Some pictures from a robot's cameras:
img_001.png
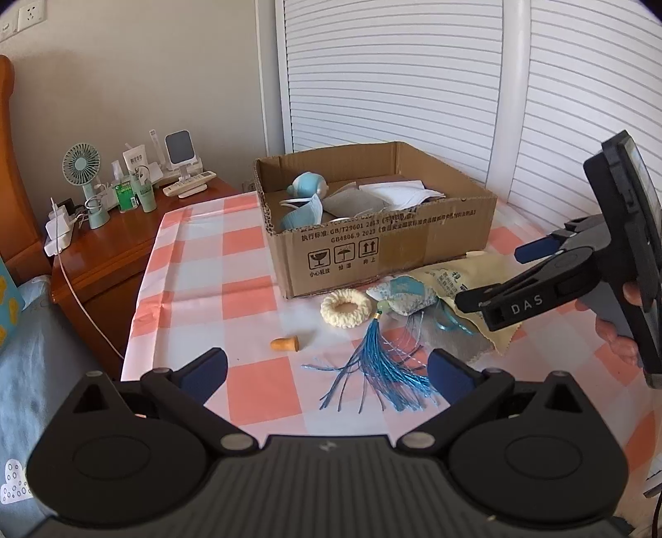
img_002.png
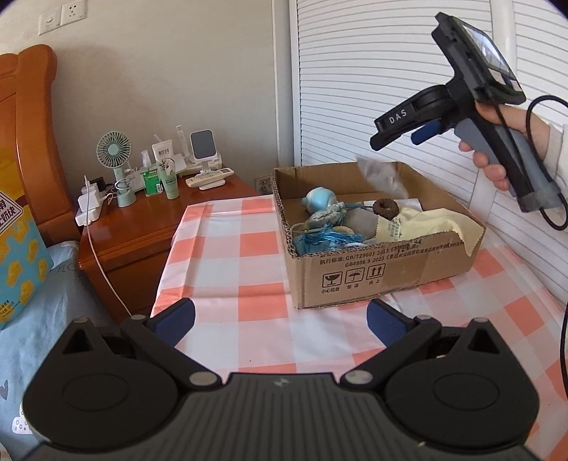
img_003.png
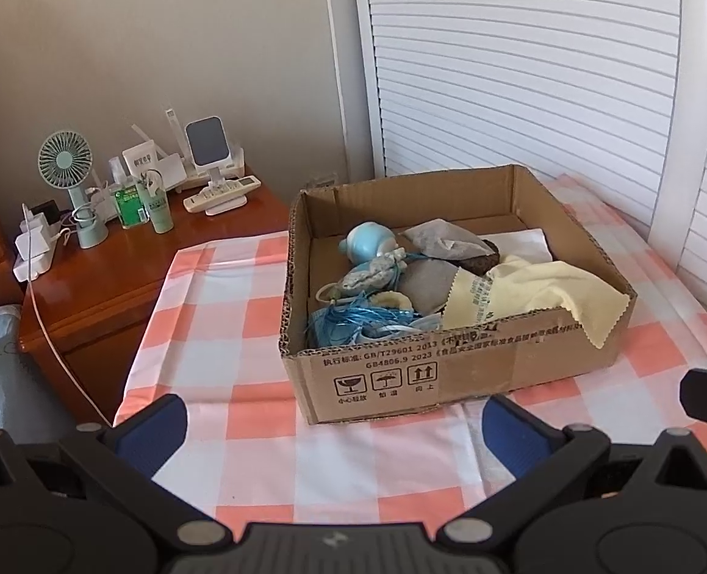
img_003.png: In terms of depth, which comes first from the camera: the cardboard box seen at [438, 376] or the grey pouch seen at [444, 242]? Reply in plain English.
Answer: Of the cardboard box seen at [438, 376] and the grey pouch seen at [444, 242], the camera is closer to the cardboard box.
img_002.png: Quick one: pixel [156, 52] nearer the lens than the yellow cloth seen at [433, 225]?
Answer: Nope.
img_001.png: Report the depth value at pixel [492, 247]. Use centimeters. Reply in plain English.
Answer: Along the camera's viewing axis, pixel [492, 247] is 35.4 cm out.
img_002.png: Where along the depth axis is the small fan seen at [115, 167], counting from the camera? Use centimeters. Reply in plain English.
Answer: The estimated depth of the small fan seen at [115, 167] from the camera is 59.4 cm.
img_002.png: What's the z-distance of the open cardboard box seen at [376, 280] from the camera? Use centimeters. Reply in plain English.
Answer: Measured from the camera, the open cardboard box seen at [376, 280] is 26.9 cm away.
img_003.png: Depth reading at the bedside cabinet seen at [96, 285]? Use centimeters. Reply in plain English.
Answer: The distance from the camera to the bedside cabinet seen at [96, 285] is 60.6 cm.
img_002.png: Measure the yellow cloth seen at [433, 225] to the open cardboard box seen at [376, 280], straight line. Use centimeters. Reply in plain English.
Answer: The real-world distance between the yellow cloth seen at [433, 225] and the open cardboard box seen at [376, 280] is approximately 9.4 cm.
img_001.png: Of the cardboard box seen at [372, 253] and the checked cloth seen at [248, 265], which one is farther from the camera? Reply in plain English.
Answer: Looking at the checked cloth seen at [248, 265] and the cardboard box seen at [372, 253], the one further back is the checked cloth.
